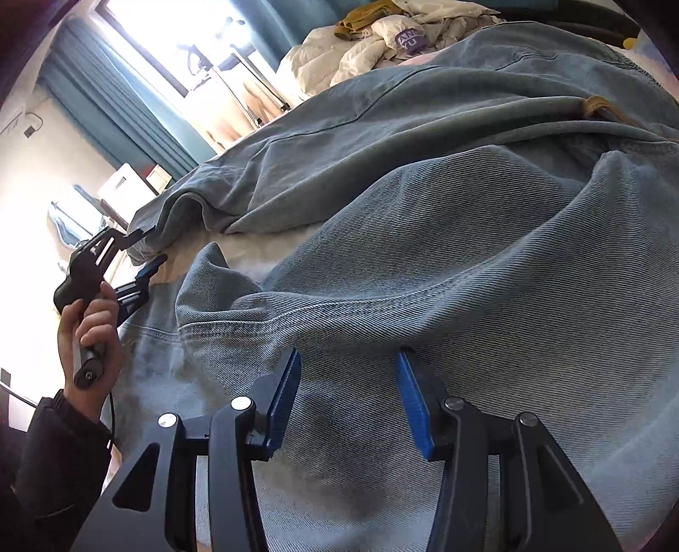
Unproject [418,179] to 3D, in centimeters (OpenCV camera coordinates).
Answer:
(4.1, -5.9, 13.4)

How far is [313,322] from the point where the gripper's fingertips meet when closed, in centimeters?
2.5

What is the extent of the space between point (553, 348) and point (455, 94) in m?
0.21

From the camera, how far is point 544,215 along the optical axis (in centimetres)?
10.1

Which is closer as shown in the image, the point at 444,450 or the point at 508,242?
the point at 444,450

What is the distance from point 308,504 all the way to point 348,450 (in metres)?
0.04

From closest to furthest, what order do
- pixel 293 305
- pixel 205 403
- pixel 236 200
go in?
pixel 293 305
pixel 205 403
pixel 236 200

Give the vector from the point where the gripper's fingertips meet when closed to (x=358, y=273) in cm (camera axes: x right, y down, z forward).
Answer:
(0.7, -4.4, 2.5)

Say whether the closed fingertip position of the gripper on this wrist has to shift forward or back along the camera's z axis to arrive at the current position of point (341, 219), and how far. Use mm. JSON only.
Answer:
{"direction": "forward", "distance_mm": 33}

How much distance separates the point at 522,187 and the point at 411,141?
0.09m

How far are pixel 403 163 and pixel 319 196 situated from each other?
0.07m

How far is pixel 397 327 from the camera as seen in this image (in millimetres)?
115

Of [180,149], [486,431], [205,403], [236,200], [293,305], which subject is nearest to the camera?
[486,431]

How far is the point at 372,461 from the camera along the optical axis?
107mm

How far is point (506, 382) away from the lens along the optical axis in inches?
3.85

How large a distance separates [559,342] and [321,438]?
0.413 feet

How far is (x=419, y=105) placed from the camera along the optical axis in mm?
198

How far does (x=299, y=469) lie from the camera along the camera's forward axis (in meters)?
0.11

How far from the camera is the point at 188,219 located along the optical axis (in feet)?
1.00

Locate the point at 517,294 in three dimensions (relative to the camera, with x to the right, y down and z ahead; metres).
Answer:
(0.079, 0.004, 0.101)

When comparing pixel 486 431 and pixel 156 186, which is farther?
pixel 156 186

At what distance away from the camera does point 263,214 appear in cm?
24.0

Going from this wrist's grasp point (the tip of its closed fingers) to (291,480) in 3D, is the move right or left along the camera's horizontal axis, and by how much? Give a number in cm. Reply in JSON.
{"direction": "left", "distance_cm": 3.0}

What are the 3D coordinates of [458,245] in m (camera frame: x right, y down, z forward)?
(0.058, -0.021, 0.124)

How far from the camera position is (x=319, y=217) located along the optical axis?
0.22m

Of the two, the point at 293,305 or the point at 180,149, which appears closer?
the point at 293,305

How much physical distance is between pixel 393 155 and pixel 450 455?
0.607 ft
